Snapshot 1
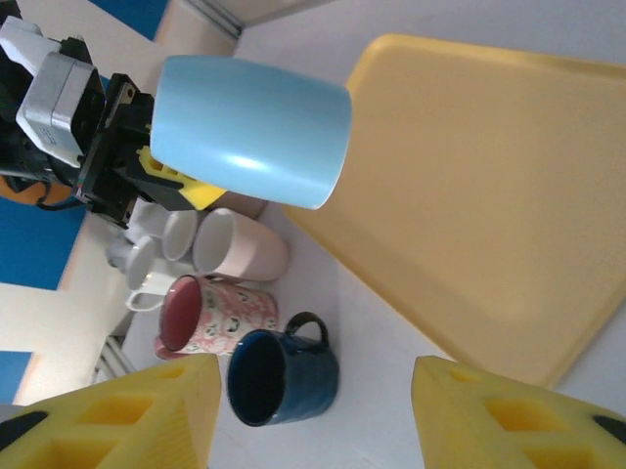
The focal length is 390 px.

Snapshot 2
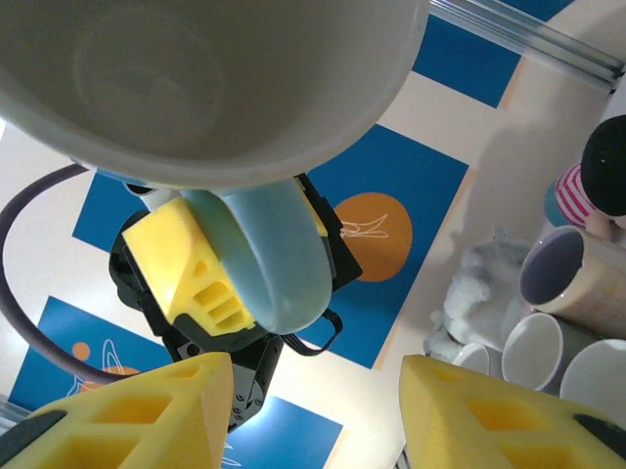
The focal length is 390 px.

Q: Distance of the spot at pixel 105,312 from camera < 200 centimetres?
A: Yes
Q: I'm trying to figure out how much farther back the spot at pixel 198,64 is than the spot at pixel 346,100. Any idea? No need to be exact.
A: It's 6 centimetres farther away.
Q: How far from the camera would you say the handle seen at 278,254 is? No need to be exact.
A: About 8 centimetres from the camera.
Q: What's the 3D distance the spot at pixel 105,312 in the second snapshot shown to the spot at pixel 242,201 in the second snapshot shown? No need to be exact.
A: Approximately 76 centimetres.
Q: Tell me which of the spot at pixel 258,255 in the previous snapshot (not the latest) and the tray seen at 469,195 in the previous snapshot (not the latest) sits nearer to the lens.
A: I'd say the tray seen at 469,195 in the previous snapshot (not the latest).
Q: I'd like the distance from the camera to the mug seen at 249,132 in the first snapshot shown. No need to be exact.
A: Somewhere near 20 centimetres.
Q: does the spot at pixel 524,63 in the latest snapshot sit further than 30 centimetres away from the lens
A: Yes
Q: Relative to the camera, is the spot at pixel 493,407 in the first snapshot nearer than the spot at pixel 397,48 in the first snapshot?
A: Yes
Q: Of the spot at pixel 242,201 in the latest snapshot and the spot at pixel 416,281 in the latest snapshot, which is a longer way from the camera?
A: The spot at pixel 416,281 in the latest snapshot lies farther out.
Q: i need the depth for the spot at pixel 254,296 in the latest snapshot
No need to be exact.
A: 10 centimetres.
